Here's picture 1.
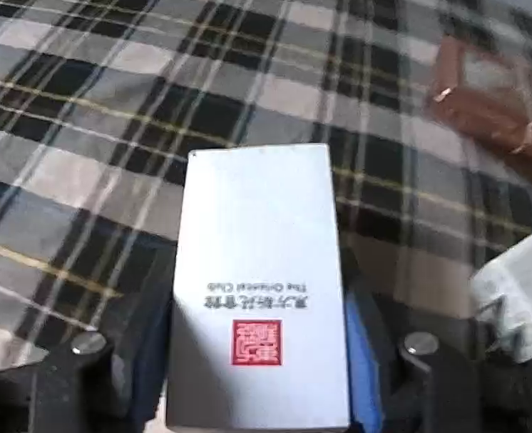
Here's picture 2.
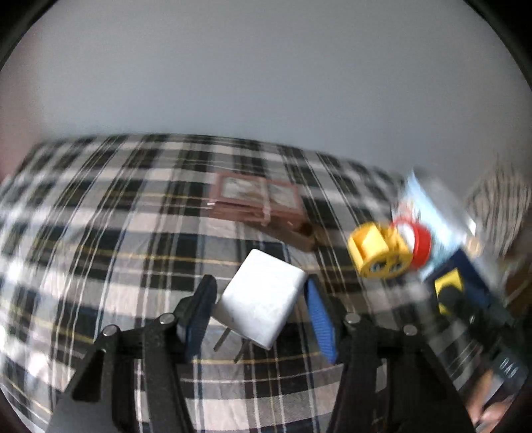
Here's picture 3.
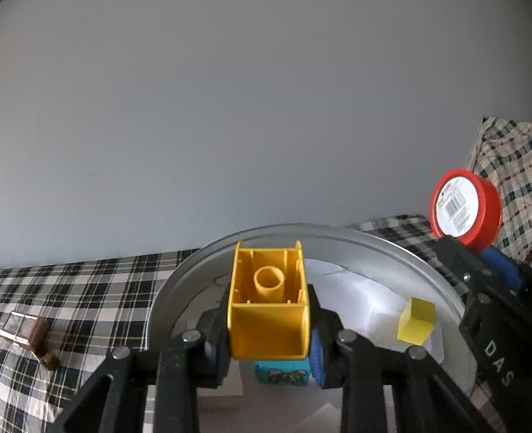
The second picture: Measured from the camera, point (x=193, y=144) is 0.26 m away.
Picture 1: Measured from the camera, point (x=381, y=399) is 0.07 m away.
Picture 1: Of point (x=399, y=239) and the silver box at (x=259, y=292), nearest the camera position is the silver box at (x=259, y=292).
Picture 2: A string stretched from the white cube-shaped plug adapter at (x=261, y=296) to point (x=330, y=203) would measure 0.18 m.
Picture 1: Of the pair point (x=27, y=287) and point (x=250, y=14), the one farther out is point (x=250, y=14).
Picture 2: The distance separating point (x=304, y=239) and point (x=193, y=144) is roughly 0.21 m.
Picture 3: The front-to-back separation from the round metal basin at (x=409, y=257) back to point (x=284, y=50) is 0.04 m.
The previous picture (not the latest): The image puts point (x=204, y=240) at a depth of 0.16 m.
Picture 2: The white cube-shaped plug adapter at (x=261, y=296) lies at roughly 0.10 m from the camera.
